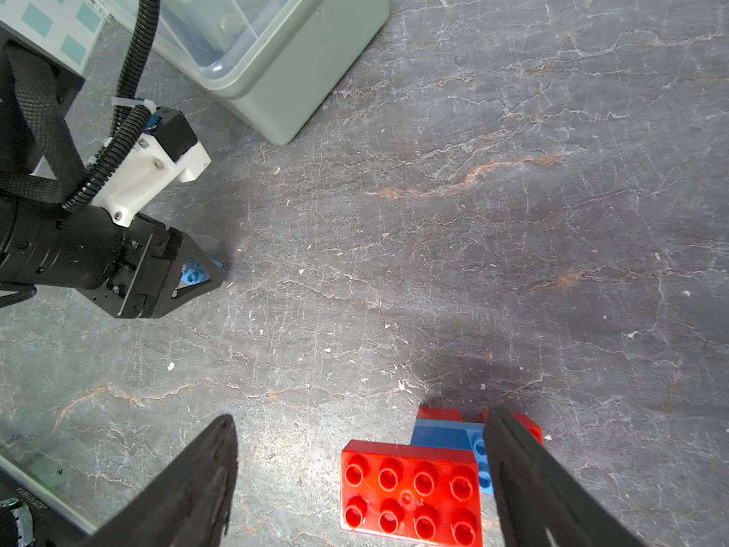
To be in line with the square blue lego brick, the fingertips should slide 53 millimetres right.
The square blue lego brick lies ahead of the gripper tips, along the gripper axis, by 55 millimetres.
